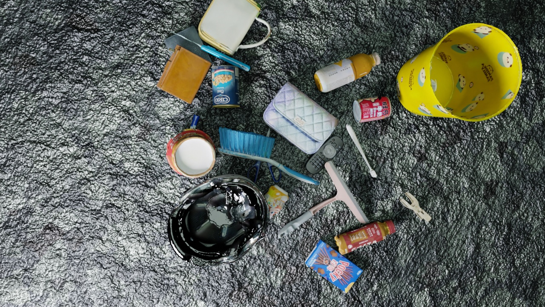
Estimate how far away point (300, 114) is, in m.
1.067
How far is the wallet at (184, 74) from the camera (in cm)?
107.4
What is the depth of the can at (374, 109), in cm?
112.5
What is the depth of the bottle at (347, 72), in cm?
111.2
